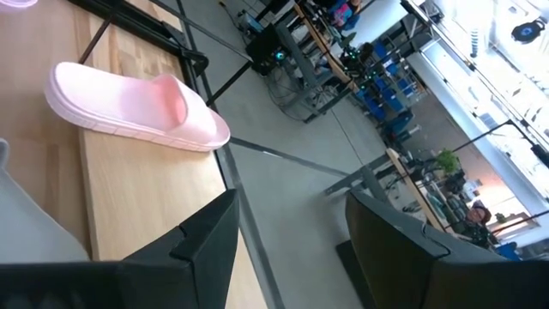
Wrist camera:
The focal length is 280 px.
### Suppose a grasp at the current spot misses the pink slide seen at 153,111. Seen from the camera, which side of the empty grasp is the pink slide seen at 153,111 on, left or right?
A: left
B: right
A

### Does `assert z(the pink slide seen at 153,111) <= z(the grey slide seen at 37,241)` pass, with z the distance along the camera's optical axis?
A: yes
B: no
B

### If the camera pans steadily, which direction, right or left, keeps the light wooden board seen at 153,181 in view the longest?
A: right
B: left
B

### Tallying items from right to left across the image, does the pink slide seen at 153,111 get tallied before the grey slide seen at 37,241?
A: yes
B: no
A

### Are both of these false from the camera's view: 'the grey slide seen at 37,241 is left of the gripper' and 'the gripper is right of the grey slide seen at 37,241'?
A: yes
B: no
B

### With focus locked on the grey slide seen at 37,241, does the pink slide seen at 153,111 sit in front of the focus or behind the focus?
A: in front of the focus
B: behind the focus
B

